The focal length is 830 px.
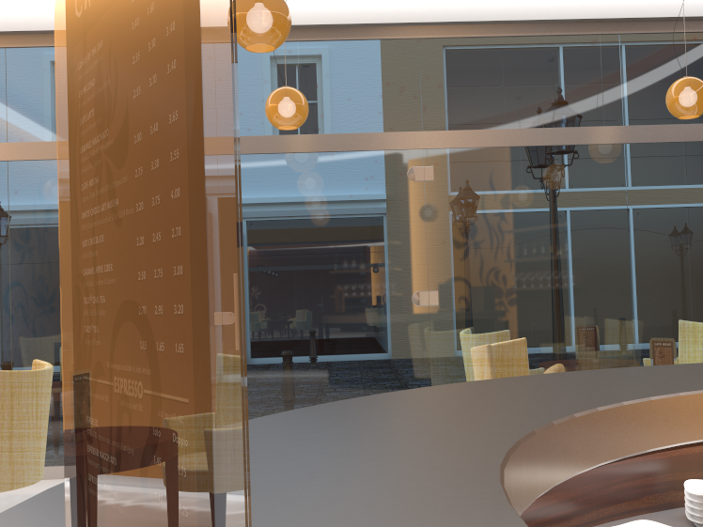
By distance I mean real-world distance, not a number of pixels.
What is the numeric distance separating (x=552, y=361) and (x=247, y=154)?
2.94 metres

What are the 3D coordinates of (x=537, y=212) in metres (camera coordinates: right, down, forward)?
(1.49, -0.41, 6.67)

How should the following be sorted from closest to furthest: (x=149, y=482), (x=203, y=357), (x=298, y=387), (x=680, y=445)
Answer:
(x=203, y=357)
(x=149, y=482)
(x=680, y=445)
(x=298, y=387)

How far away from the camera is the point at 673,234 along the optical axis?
666cm

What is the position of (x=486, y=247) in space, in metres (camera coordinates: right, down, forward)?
(1.08, -0.13, 6.65)

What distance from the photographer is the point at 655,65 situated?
22.1 feet

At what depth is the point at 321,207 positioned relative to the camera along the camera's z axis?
666cm

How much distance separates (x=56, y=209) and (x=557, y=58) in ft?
13.7

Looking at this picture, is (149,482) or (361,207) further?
(361,207)

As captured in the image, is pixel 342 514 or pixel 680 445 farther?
pixel 680 445

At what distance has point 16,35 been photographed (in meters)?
6.70

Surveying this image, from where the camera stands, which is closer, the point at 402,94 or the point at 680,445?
the point at 680,445

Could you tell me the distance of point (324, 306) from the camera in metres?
6.62

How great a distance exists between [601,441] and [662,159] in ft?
19.0

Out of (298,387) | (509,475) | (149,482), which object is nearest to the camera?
(149,482)

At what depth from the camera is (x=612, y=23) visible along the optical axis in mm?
6731

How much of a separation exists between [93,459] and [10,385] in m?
4.42

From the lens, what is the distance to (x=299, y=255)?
6639mm

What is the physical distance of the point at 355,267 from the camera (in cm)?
664

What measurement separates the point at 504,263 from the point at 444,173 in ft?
2.86

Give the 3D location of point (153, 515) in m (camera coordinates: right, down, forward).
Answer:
(-0.08, 0.11, 0.36)

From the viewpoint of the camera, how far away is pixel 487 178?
21.9 feet

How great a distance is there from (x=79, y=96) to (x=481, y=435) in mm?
871
